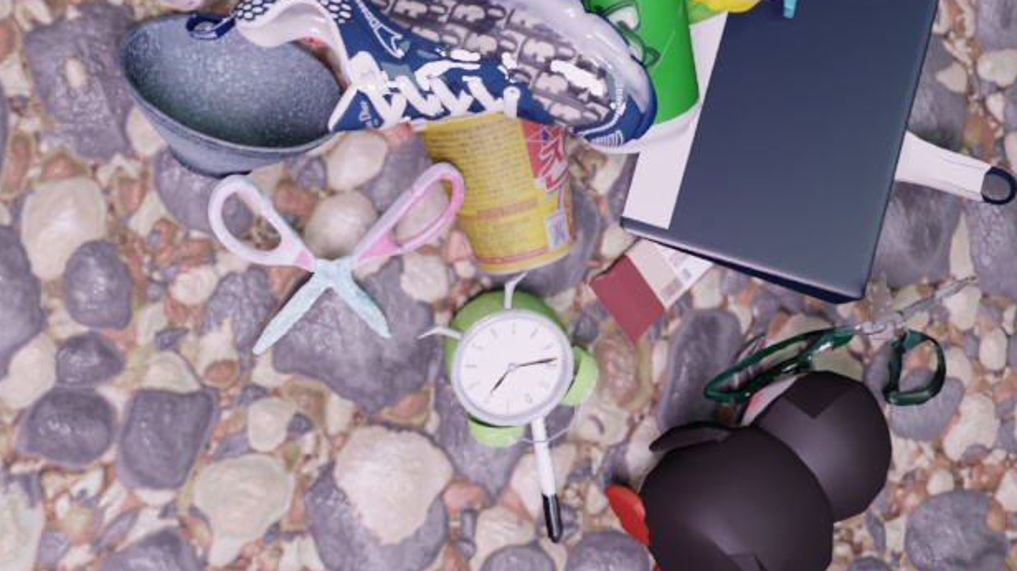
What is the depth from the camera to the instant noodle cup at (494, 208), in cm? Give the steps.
Edges: (495, 114), (495, 277)
Real size across the view ≈ 10.4 cm
Size in pixels = 277 - 114 = 163 px
Focal length ≈ 1510 px
Distance = focal length · real size / size in pixels = 1510 · 10.4 / 163 = 96.3 cm
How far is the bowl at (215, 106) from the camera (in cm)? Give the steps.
Edges: (121, 76), (331, 132)
Real size across the view ≈ 12.9 cm
Size in pixels = √((331 - 121)² + (132 - 76)²) = 217 px
Distance = focal length · real size / size in pixels = 1510 · 12.9 / 217 = 89.8 cm
